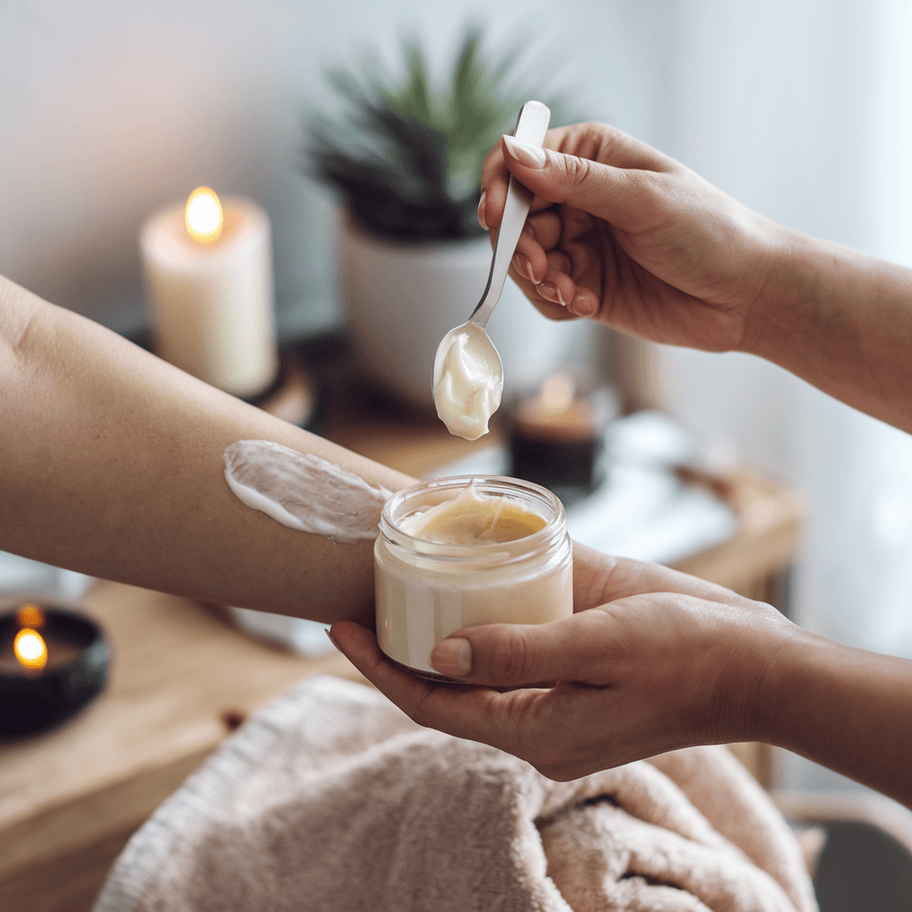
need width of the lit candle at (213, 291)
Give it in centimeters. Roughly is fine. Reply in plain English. The lit candle at (213, 291) is approximately 7 cm in width.
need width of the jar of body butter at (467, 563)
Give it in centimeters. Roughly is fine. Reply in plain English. The jar of body butter at (467, 563) is approximately 7 cm in width.
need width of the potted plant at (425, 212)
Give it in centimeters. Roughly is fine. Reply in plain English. The potted plant at (425, 212) is approximately 14 cm in width.
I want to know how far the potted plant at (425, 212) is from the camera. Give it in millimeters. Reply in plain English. The potted plant at (425, 212) lies at roughly 840 mm from the camera.
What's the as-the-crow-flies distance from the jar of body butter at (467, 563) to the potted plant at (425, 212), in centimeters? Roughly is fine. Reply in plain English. The distance separating the jar of body butter at (467, 563) and the potted plant at (425, 212) is roughly 38 cm.
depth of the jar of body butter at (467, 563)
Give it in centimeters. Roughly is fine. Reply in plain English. In this image, the depth of the jar of body butter at (467, 563) is roughly 51 cm.
